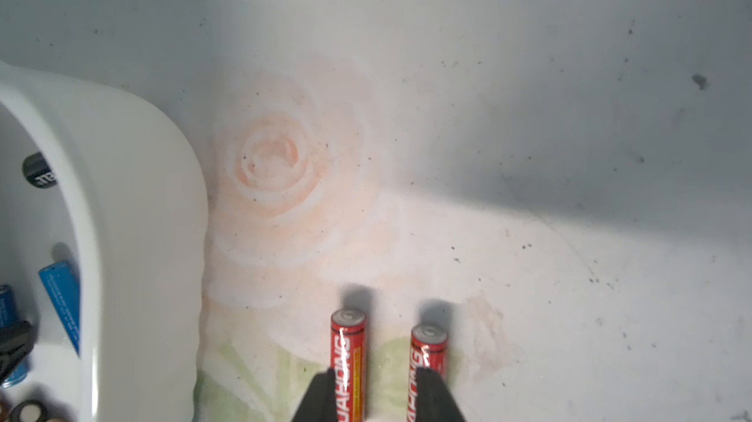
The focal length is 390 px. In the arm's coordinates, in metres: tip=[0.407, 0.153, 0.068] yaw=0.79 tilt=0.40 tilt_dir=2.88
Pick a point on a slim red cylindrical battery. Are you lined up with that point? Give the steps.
Slim red cylindrical battery: pixel (347, 321)
Going straight down, the gripper lands at: (393, 283)
Gap right in the image ≈ -0.016 m
Gap up in the image ≈ -0.012 m
Image right, in the arm's axes = (cos(yaw), sin(yaw)) = (cos(0.79), sin(0.79)) = (0.704, 0.710)
Image up, in the arm's axes = (-sin(yaw), cos(yaw)) = (-0.710, 0.704)
Move = gap right × image right + gap up × image up = -0.016 × (0.704, 0.710) + (-0.012) × (-0.710, 0.704) = (-0.003, -0.020) m
New position = tip + move = (0.407, 0.153) + (-0.003, -0.020) = (0.404, 0.133) m
Length of the move = √((-0.003)² + (-0.020)²) = 0.02022 m
Lined up (within 0.02 m)? 0.02022 ≥ 0.02, so no
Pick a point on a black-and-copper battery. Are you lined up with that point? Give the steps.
Black-and-copper battery: pixel (24, 421)
Going straight down, the gripper lands at: (393, 283)
Gap right in the image ≈ -0.172 m
Gap up in the image ≈ -0.075 m
Image right, in the arm's axes = (cos(yaw), sin(yaw)) = (cos(0.79), sin(0.79)) = (0.704, 0.710)
Image up, in the arm's axes = (-sin(yaw), cos(yaw)) = (-0.710, 0.704)
Move = gap right × image right + gap up × image up = -0.172 × (0.704, 0.710) + (-0.075) × (-0.710, 0.704) = (-0.068, -0.175) m
New position = tip + move = (0.407, 0.153) + (-0.068, -0.175) = (0.339, -0.022) m
Length of the move = √((-0.068)² + (-0.175)²) = 0.188 m
Lined up (within 0.02 m)? 0.188 ≥ 0.02, so no
